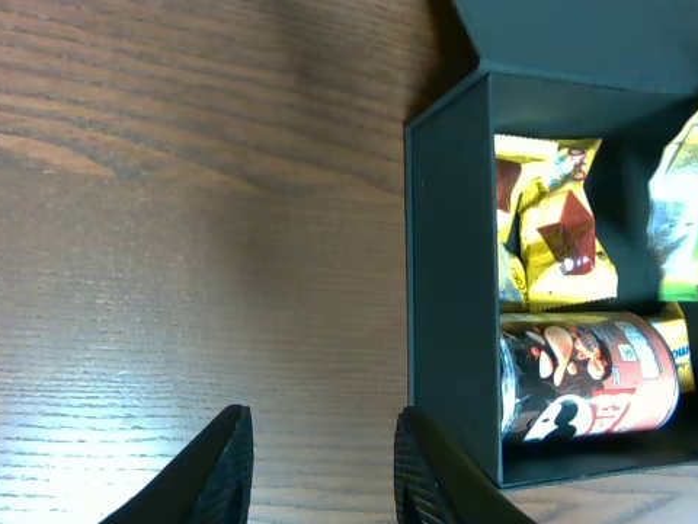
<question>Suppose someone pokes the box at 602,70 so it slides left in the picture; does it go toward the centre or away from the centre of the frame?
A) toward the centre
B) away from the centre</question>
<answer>A</answer>
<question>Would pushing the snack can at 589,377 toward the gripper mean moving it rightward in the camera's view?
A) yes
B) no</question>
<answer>B</answer>
